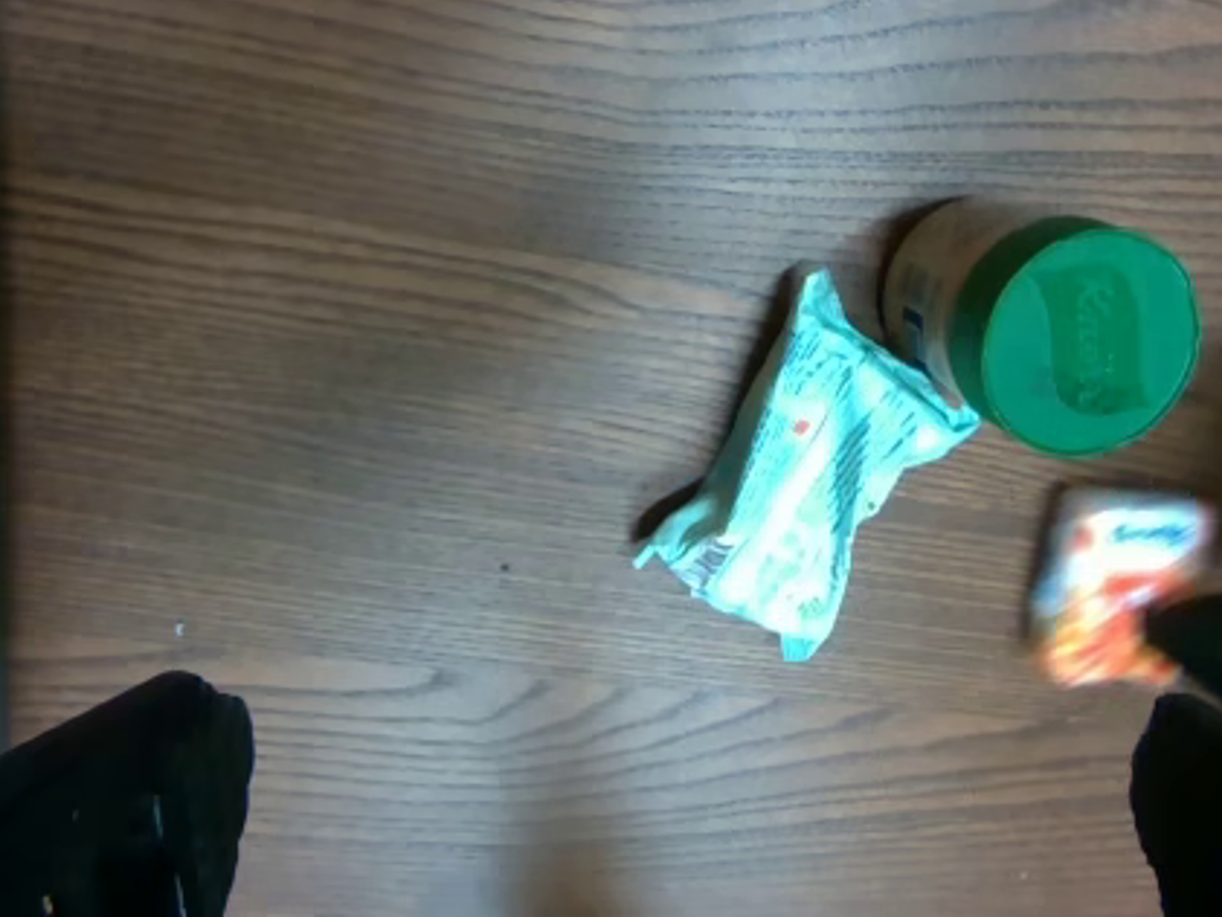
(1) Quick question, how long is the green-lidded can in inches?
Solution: 3.7 inches
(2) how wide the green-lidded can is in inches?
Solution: 2.3 inches
